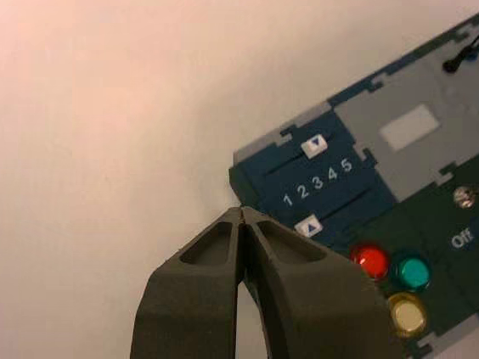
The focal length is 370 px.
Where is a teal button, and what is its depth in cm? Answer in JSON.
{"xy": [414, 273], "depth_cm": 28.8}
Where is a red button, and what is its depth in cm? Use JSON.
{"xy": [369, 256], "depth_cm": 29.4}
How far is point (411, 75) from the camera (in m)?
0.338
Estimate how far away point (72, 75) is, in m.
0.456
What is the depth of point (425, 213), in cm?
30.7
